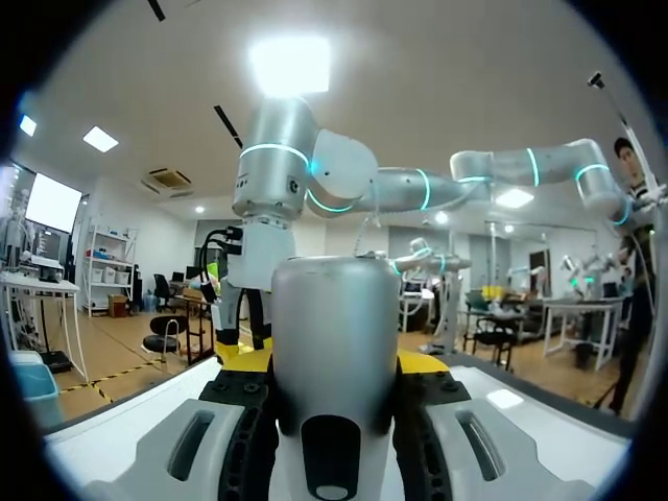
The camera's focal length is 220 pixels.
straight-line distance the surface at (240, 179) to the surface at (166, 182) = 4.3 metres
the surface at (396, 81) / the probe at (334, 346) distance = 2.2 metres
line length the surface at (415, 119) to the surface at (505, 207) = 3.1 metres
